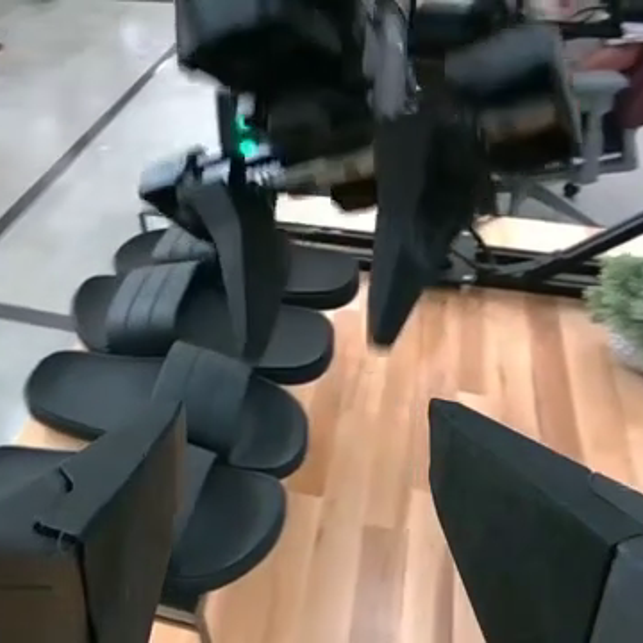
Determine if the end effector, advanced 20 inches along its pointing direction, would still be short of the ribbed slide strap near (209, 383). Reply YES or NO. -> NO
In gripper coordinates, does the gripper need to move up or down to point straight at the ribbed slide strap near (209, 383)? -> Down.
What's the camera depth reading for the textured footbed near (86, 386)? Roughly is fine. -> About 19 inches.
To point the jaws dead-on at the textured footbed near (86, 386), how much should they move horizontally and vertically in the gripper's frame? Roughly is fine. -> Left 6 inches; down 6 inches.
